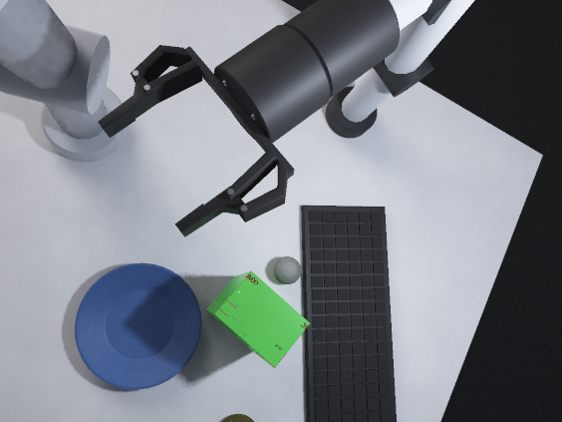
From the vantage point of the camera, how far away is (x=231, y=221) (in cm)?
71.4

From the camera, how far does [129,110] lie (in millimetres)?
353

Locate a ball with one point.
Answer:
(287, 270)

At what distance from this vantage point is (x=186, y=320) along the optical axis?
666mm

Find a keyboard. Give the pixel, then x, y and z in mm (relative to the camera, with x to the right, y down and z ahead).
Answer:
(348, 328), at (97, 170, 709)

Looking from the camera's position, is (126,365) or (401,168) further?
(401,168)

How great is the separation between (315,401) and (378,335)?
12.9cm

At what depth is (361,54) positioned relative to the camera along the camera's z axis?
0.359 m

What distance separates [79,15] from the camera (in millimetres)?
718

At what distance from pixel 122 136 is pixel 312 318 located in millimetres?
371

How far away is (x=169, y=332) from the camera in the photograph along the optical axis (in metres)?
0.667

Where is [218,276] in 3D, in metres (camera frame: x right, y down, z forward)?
(-0.089, 0.094, 0.697)

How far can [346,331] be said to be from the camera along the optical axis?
704mm

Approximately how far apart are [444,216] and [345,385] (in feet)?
1.003

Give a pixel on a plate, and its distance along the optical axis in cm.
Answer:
(138, 326), 66.0 cm

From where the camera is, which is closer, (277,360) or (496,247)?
(277,360)

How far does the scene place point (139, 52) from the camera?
2.386ft

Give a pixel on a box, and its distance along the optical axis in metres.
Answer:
[258, 317], 0.542 metres

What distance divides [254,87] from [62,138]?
1.383 ft

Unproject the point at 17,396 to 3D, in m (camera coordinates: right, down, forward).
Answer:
(-0.337, 0.237, 0.620)

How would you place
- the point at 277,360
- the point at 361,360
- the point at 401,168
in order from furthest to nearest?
the point at 401,168, the point at 361,360, the point at 277,360
